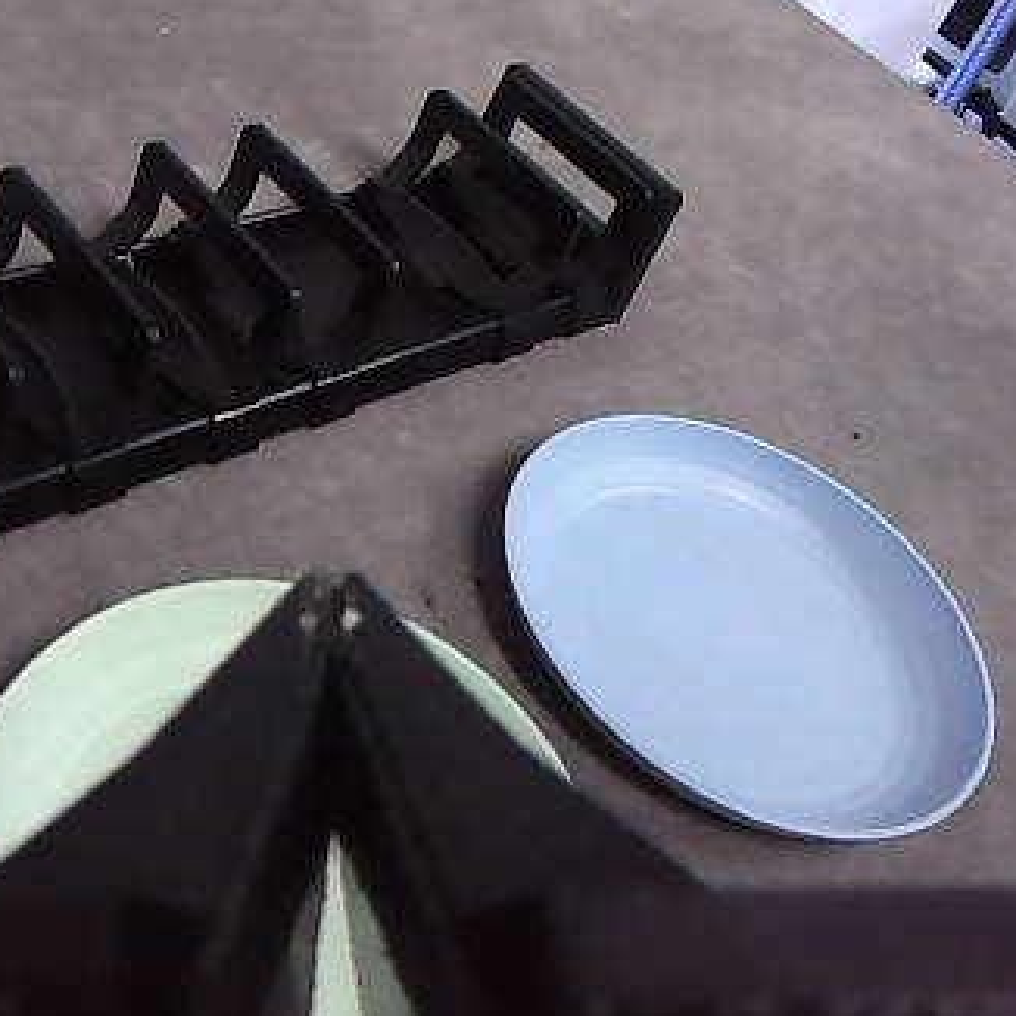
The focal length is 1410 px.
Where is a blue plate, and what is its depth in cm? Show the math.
Location: (746, 624)
Edge pixels: (558, 438), (939, 819)
Apparent span = sqrt((939 - 558)^2 + (819 - 438)^2) = 539 px
Physical span ≈ 19.8 cm
Distance from the camera = focal length * physical span / apparent span = 1410 * 19.8 / 539 = 51.8 cm
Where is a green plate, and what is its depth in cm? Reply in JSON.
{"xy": [88, 702], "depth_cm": 45.1}
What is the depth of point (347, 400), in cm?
59.4
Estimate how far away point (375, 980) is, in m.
0.102
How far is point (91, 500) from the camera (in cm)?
51.8
